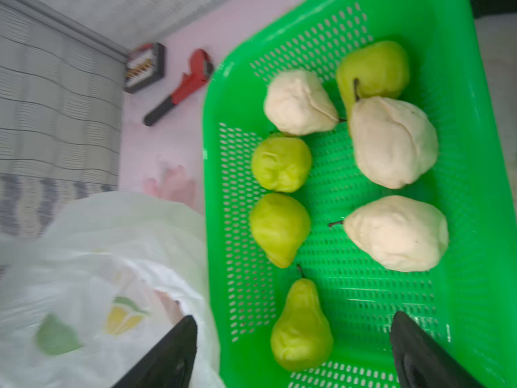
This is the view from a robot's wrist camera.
For the TCP to reach the green pear at pixel column 301, row 334, what translation is needed in the TCP frame?
Estimate: 1.0 centimetres right, 13.7 centimetres down and 8.9 centimetres forward.
